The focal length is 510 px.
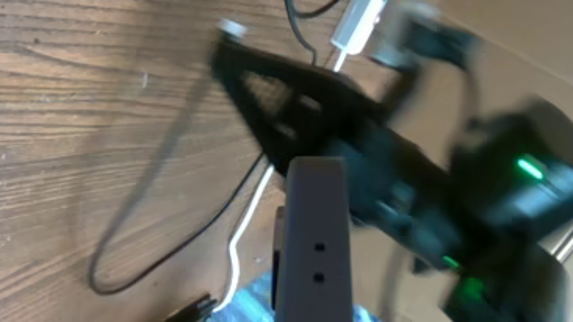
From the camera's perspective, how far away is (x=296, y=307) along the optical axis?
0.08 meters

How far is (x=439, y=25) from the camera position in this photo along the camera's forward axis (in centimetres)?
28.4

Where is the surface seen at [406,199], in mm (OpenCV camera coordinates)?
(73, 24, 309)

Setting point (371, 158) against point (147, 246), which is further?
point (147, 246)

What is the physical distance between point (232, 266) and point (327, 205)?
70.9 centimetres

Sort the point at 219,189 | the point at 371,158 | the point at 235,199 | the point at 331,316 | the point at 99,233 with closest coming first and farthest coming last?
the point at 331,316 → the point at 371,158 → the point at 99,233 → the point at 219,189 → the point at 235,199

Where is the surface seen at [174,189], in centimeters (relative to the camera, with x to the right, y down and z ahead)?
(-10.7, 2.8, 48.7)

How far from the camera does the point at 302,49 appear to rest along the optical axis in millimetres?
558

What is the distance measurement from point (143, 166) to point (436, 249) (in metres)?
0.24

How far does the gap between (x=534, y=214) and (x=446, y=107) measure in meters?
0.72

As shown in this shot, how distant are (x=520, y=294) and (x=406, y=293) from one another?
0.76 m

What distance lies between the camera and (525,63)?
916 mm

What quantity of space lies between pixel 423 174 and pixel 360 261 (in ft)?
2.54

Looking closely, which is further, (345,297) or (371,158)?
(371,158)

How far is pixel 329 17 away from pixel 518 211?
34.5 centimetres

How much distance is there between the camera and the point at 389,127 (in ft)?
0.98

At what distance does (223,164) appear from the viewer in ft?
1.80

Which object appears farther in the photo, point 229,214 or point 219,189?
point 229,214

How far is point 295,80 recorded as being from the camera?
0.29m

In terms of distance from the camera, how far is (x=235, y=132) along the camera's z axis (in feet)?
1.74

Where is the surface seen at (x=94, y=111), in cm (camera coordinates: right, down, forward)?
(-12.5, -3.2, 33.3)

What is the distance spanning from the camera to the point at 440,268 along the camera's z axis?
332 millimetres

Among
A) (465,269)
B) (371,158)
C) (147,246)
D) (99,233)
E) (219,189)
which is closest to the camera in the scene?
(371,158)
